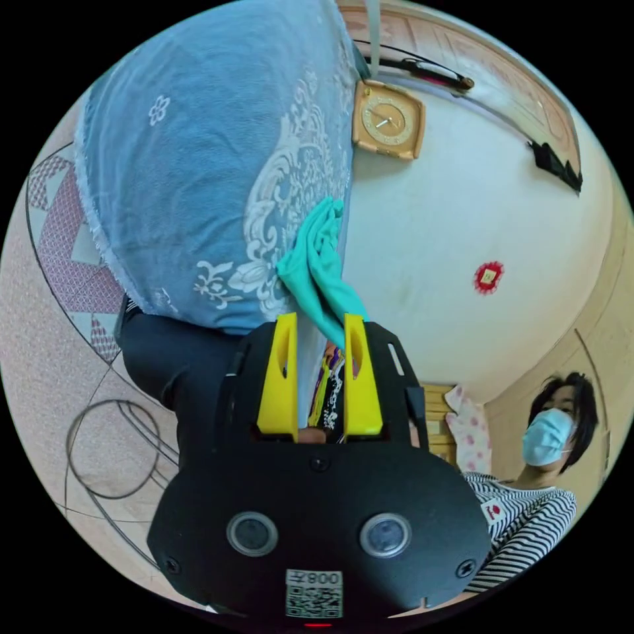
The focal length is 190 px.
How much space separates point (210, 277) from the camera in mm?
145

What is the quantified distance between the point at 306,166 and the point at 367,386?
282mm

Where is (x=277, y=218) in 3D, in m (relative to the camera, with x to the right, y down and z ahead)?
(-0.040, -0.101, 0.163)

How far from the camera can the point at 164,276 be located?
5.83 inches

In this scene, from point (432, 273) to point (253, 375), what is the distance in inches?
54.31

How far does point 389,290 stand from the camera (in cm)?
130.4

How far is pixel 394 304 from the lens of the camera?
1381 mm

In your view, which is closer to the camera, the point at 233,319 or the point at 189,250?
the point at 189,250

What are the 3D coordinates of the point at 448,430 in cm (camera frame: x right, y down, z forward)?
(147.4, 123.8, 157.2)

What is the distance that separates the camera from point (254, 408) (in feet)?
0.220

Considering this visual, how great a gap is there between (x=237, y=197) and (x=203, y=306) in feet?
0.379

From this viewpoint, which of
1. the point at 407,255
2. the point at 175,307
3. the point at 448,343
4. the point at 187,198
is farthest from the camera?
the point at 448,343

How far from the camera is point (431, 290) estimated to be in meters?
1.219

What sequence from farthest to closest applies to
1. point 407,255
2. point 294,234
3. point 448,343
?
1. point 448,343
2. point 407,255
3. point 294,234

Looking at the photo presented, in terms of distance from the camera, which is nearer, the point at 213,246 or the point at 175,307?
the point at 213,246

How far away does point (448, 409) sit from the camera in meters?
1.736

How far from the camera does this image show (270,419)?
0.064 m

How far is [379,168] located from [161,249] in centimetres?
109.9

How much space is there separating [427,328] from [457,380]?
116.6cm

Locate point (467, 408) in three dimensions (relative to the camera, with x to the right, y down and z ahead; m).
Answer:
(1.831, 1.077, 1.690)

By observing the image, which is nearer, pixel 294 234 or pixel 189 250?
pixel 189 250

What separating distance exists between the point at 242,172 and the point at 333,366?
1.161 meters

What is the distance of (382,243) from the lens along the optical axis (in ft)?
3.534
